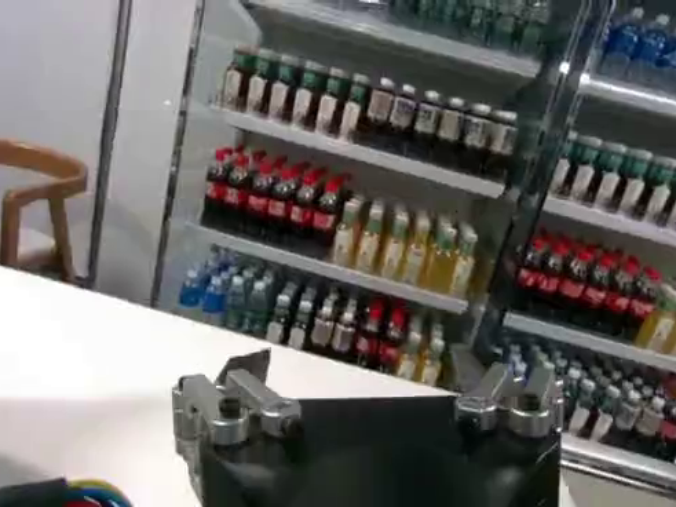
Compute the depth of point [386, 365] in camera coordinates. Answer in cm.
145 cm.
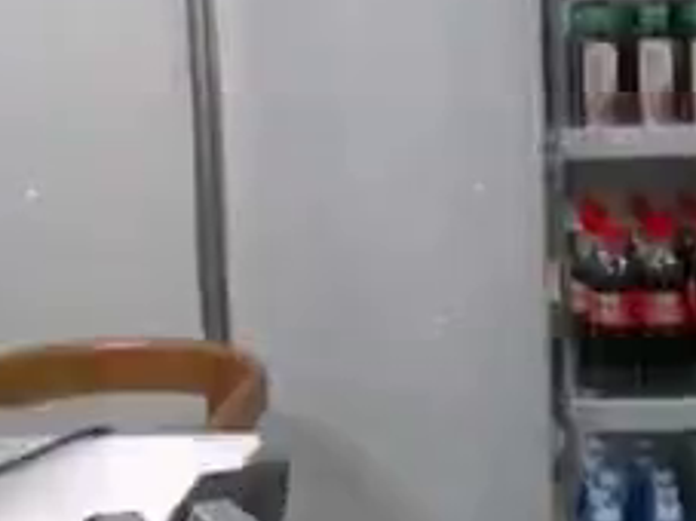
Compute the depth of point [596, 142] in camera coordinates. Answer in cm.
129 cm.
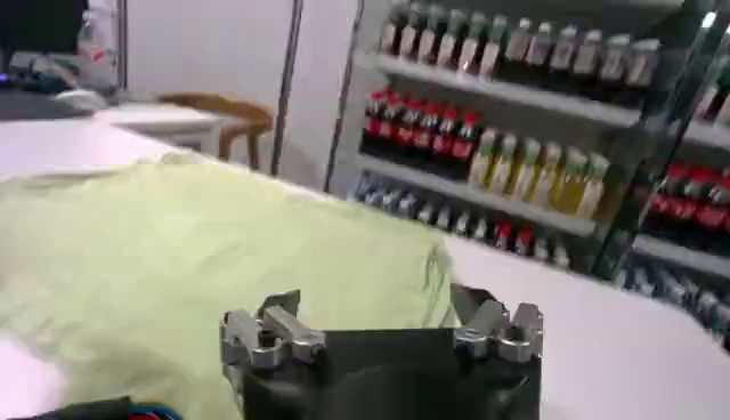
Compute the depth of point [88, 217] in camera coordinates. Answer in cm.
37 cm.
